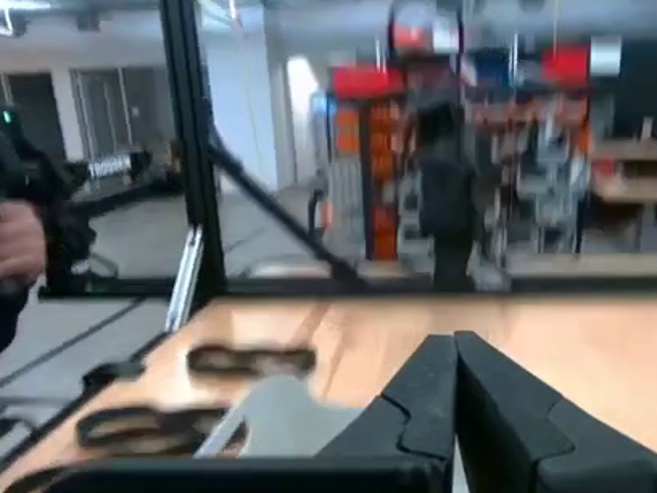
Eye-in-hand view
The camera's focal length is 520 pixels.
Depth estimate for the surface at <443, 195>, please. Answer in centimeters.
67.7 centimeters
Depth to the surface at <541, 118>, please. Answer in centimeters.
199.5 centimeters
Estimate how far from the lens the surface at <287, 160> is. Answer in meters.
4.915 meters
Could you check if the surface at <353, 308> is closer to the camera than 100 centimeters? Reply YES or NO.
YES
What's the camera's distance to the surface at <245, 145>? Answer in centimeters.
493.3 centimeters
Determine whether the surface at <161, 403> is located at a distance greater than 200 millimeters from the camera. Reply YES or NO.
YES
